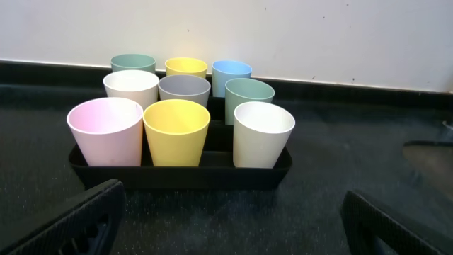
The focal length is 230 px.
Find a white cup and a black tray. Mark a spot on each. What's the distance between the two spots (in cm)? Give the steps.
White cup: at (262, 133), depth ≈ 24.8 cm
Black tray: at (178, 178), depth ≈ 26.1 cm
Gap in the image plane ≈ 10.6 cm
Depth gap = 26.1 - 24.8 = 1.3 cm
Straight-line distance = √(gap in the image plane² + depth gap²) = √(10.6² + 1.3²) = 10.7 cm
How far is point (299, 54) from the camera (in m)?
0.480
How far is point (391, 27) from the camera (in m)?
0.472
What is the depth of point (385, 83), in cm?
54.3
